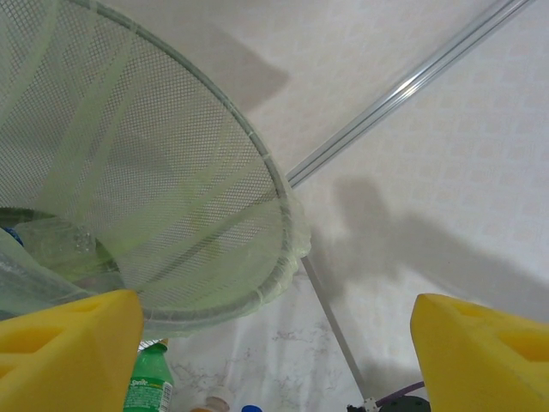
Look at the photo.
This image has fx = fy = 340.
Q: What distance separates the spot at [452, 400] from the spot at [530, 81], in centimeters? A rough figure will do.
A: Around 75 cm.
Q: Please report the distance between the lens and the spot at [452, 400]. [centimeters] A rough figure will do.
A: Estimated at 7 cm.
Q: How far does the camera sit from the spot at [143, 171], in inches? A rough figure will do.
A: Estimated at 14 in.
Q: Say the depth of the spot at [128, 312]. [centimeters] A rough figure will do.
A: The spot at [128, 312] sits about 9 cm away.
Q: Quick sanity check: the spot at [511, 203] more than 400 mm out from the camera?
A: yes
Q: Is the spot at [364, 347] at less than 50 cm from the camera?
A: no
